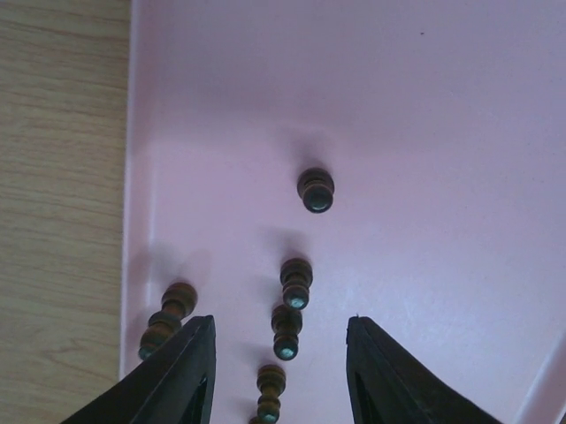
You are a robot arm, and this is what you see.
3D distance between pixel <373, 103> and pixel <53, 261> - 17cm
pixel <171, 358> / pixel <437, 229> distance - 13cm
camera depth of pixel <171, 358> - 7cm
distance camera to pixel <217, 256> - 16cm
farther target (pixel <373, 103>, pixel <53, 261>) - Pixel <53, 261>
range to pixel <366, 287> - 17cm
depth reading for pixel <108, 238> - 17cm
